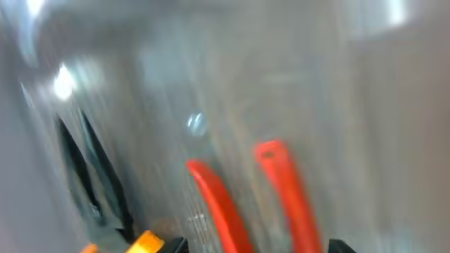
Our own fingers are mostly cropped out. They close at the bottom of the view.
Measure how far the pliers @ (273, 157) is from the gripper's fingertips. A rough figure will do.
0.05 meters

